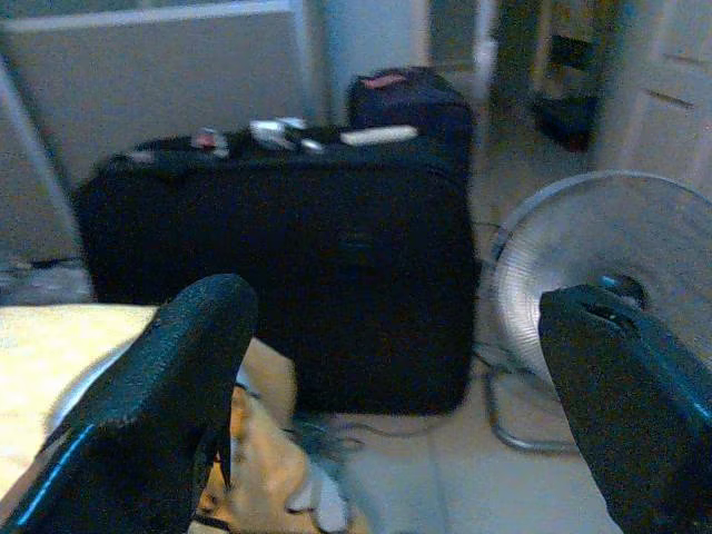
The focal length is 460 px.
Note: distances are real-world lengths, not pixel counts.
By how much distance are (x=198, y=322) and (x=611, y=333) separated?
68mm

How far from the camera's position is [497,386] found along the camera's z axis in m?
1.080

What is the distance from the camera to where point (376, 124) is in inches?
36.12

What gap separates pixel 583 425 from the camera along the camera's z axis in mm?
85

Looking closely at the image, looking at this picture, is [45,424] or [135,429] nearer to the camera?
[135,429]

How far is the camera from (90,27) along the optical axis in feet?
3.031

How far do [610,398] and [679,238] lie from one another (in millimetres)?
898

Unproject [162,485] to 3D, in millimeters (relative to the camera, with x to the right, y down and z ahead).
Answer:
(-28, 31, 65)

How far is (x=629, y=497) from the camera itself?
0.073m

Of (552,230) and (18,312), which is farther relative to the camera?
(552,230)

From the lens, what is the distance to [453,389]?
955 mm

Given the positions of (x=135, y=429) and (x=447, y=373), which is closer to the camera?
(x=135, y=429)

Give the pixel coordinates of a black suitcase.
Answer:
(288, 268)

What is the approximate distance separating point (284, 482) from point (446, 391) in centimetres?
54.6

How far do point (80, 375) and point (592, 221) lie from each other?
822mm

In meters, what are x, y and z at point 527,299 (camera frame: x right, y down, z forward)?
(0.315, 0.062, 0.854)

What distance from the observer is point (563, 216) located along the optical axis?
84.6 cm

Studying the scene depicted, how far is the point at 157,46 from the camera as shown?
3.096ft
